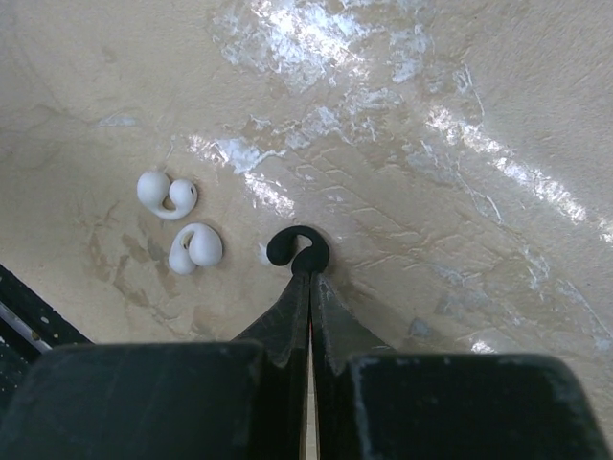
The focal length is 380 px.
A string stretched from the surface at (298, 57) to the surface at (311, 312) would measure 0.111 meters.
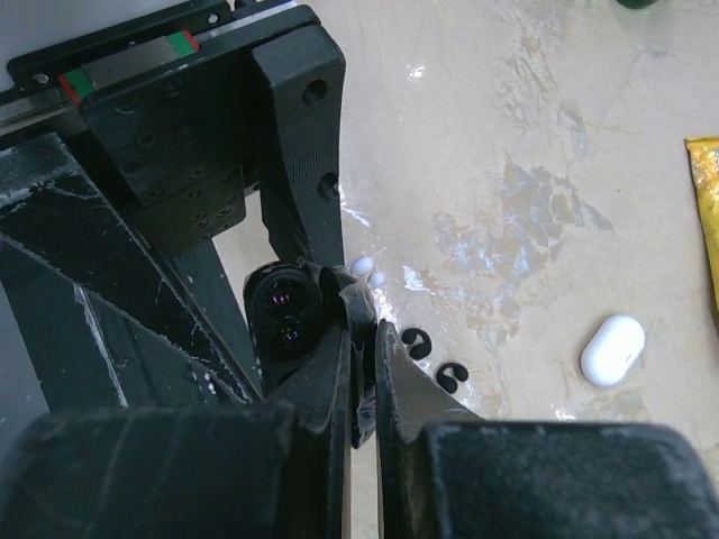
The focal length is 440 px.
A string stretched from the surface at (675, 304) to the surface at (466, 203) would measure 0.223 meters.
